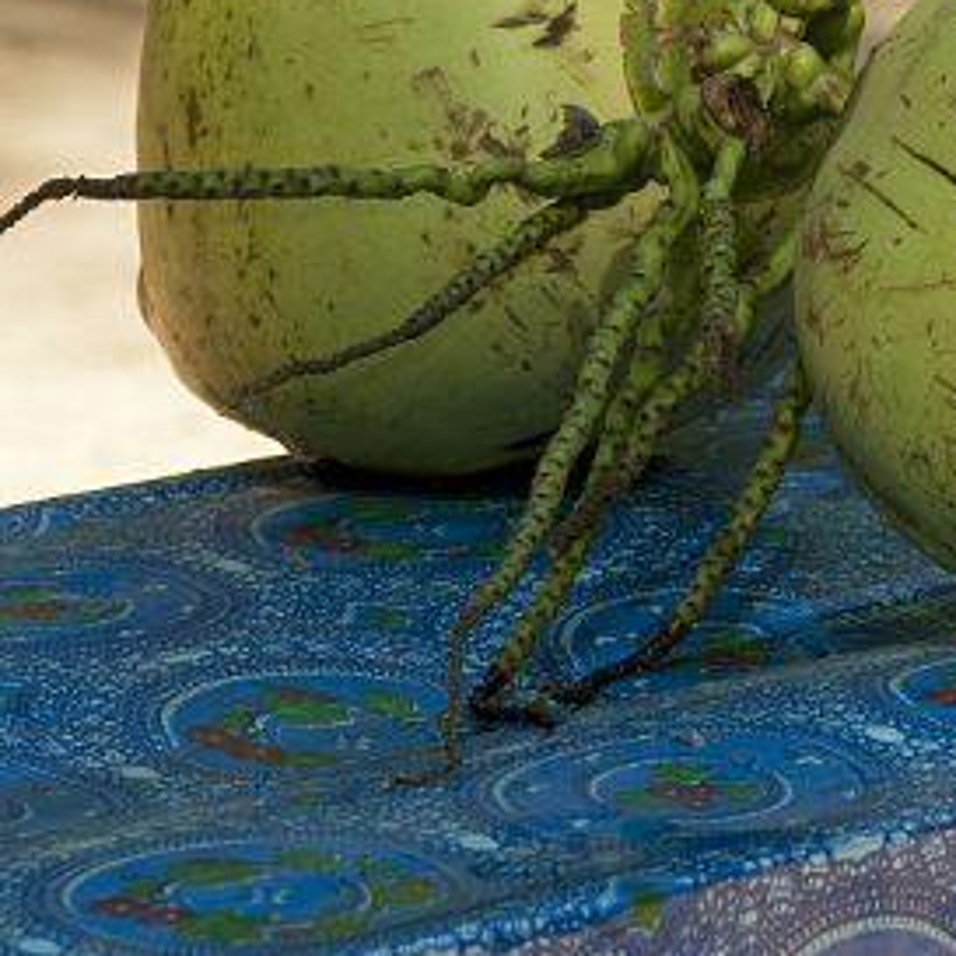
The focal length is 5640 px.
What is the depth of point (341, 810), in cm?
142.5
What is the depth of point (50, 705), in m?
1.529
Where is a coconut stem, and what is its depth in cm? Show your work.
Location: (562, 453)
Edge pixels: (442, 768), (674, 208)
Span in the image = sqrt((674 - 442)^2 + (768 - 208)^2) = 606 px
Actual span ≈ 16.2 cm
Depth = focal length * actual span / span in the image = 5640 * 16.2 / 606 = 150.8 cm
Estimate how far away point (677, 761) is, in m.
1.453
